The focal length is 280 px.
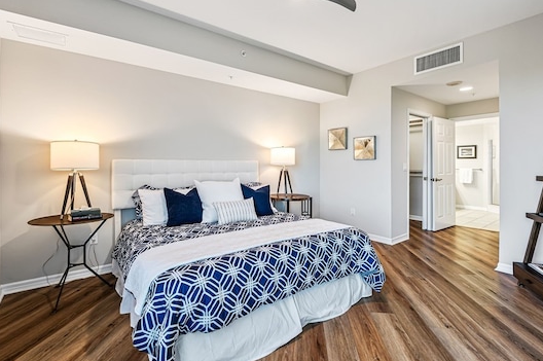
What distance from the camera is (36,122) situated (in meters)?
2.64

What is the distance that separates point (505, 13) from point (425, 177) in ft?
9.55

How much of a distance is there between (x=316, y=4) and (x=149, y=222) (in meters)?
2.72

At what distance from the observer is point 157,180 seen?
132 inches

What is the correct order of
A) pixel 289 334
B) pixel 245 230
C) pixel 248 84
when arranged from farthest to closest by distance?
pixel 248 84
pixel 245 230
pixel 289 334

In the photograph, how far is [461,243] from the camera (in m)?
4.49

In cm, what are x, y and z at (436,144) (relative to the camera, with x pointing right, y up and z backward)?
(299, 67, -513)

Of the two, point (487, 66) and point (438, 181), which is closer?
point (487, 66)

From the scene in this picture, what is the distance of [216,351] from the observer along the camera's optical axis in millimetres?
1677

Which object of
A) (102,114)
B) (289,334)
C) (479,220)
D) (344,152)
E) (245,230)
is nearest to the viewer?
(289,334)

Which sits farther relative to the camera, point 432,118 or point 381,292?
point 432,118

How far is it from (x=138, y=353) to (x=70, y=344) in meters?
0.51

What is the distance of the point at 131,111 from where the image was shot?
3.17m

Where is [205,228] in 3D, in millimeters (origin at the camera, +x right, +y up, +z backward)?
(-649, -461, -2681)

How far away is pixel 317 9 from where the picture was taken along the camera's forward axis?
2.70 metres

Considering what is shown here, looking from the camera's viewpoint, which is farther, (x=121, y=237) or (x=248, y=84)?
(x=248, y=84)

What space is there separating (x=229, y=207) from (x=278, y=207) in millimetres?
1792

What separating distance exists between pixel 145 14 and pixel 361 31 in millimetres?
2350

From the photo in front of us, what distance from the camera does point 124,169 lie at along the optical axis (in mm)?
3119

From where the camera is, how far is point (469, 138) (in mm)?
7647

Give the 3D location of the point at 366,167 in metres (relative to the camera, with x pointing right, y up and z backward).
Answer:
(1.53, 0.23, -4.54)

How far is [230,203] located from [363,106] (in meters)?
2.86

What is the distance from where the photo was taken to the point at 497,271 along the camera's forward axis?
3.31 meters
